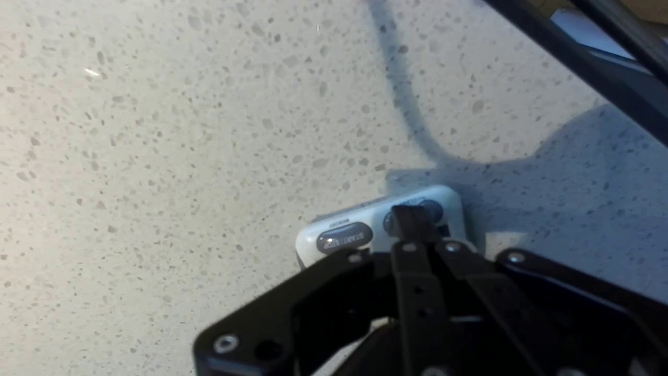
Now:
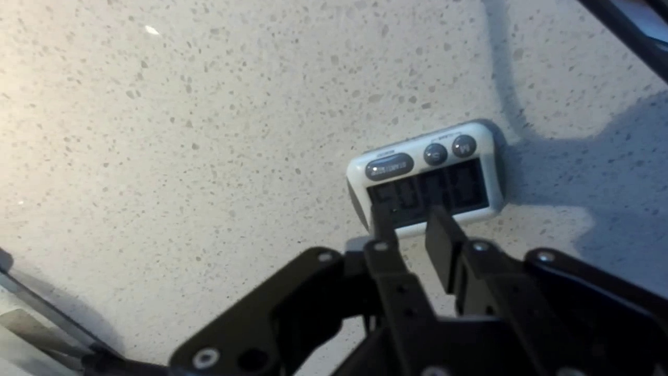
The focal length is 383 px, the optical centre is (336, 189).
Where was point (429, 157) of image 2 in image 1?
[390, 226]
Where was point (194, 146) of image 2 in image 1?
[110, 229]
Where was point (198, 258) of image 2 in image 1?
[132, 348]
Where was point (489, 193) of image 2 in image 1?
hidden
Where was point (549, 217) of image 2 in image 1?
hidden
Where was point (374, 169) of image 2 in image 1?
[328, 241]
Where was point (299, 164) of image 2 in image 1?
[240, 240]
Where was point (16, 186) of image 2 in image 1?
out of view
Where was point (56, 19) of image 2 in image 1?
out of view
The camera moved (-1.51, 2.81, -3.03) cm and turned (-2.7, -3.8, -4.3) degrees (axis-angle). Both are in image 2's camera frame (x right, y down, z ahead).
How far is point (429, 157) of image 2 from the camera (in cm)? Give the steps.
In image 1: (390, 226)
Lens distortion: small
With the camera's turn undone = (390, 226) rotated by (2.7, 3.8, 4.3) degrees = (414, 213)
Disparity in y = 213 - 157 = 56 px
Pixels from centre = 213 - 189 = 24 px
Depth = (focal length × move down - pixels from centre × move ahead) / disparity = (383 × 2.81 - 24 × (-3.03)) / 56 = (1076.23 - (-72.72)) / 56 = 1148.95 / 56 = 20.5 cm
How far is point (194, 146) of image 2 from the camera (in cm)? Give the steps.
In image 1: (110, 229)
Lens distortion: small
With the camera's turn undone = (110, 229) rotated by (2.7, 3.8, 4.3) degrees = (142, 194)
Disparity in x = 142 - 194 = -52 px
Pixels from centre = 142 - 336 = -194 px
Depth = (focal length × move right - pixels from centre × move ahead) / disparity = (383 × (-1.51) - (-194) × (-3.03)) / (-52) = (-578.33 - 587.82) / (-52) = -1166.15 / (-52) = 22.4 cm
